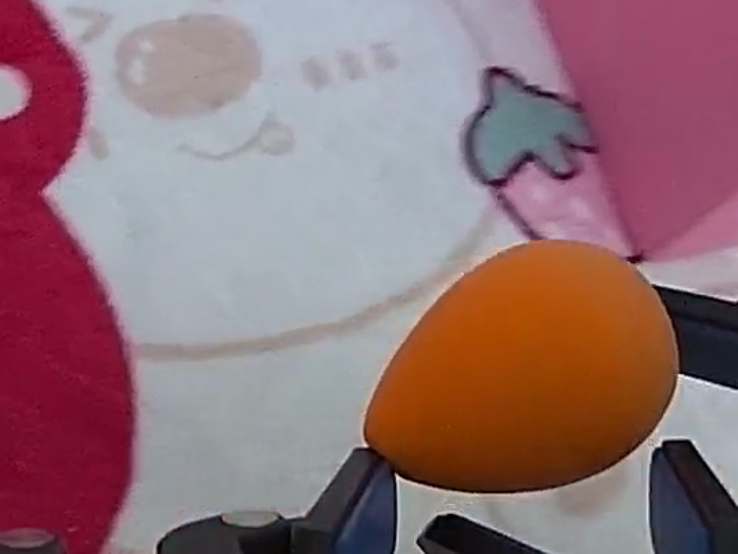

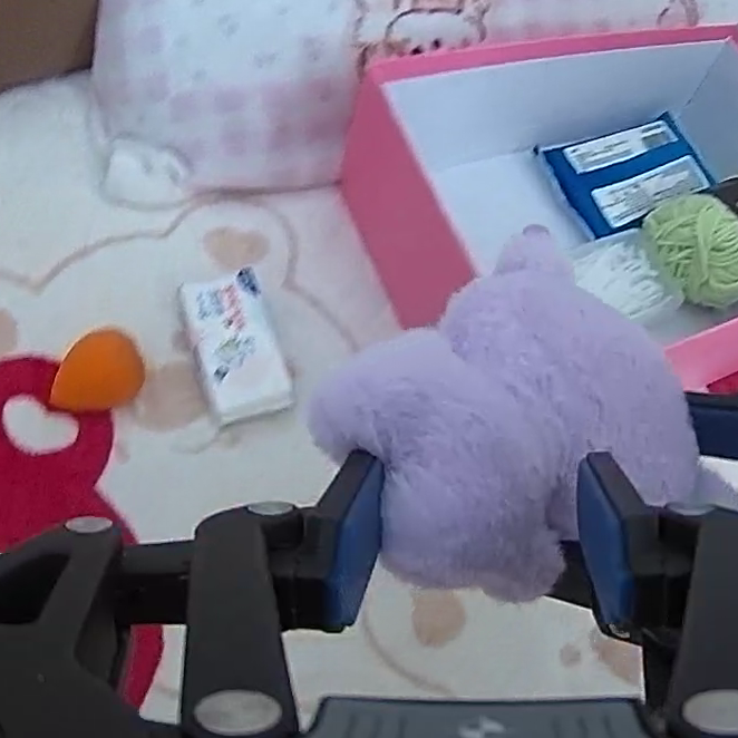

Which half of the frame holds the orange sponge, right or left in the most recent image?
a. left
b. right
a
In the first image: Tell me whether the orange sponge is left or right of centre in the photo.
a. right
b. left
a
